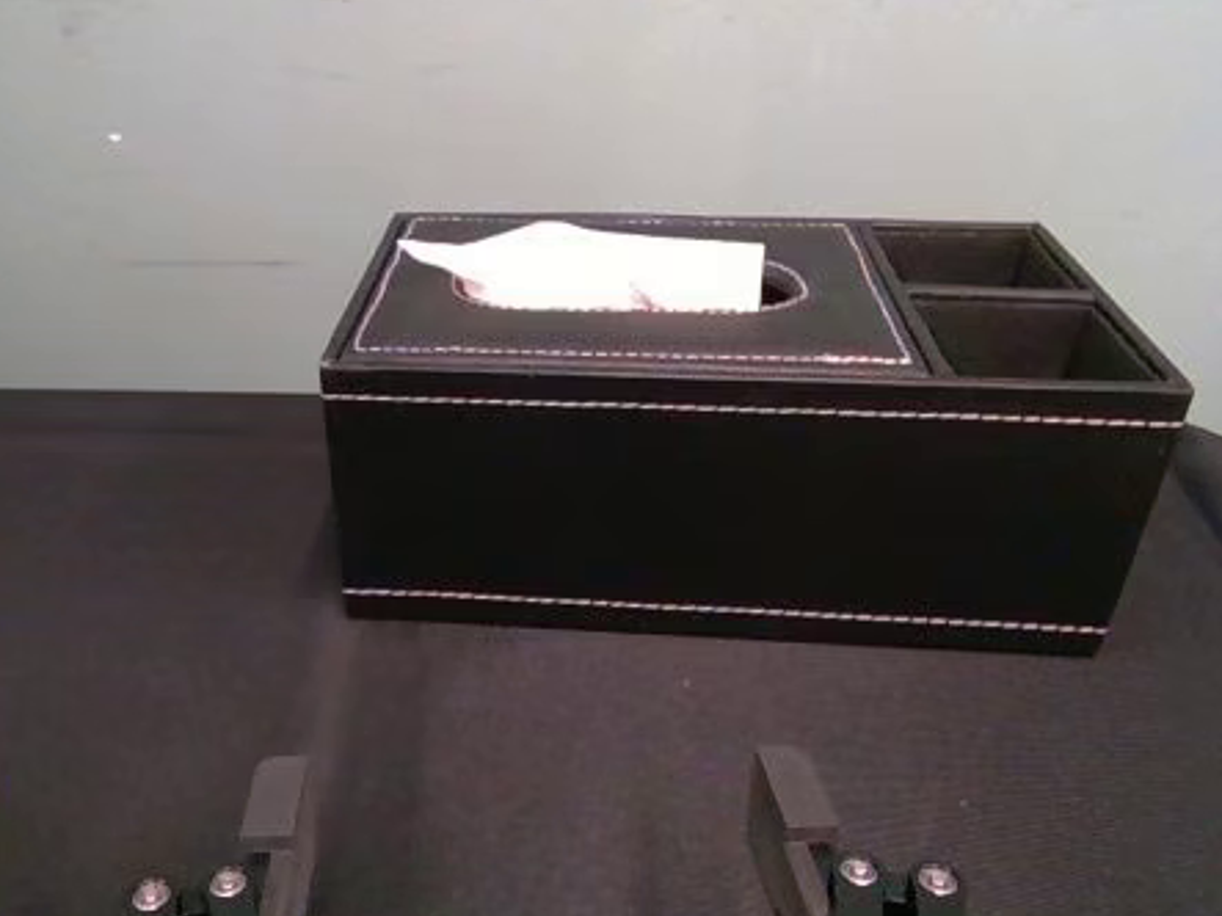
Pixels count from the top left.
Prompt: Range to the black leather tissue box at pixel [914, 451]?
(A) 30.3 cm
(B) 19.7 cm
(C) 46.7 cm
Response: (A)

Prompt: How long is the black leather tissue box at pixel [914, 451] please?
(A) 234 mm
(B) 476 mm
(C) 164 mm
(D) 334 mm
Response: (A)

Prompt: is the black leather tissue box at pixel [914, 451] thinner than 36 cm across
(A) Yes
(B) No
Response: (A)

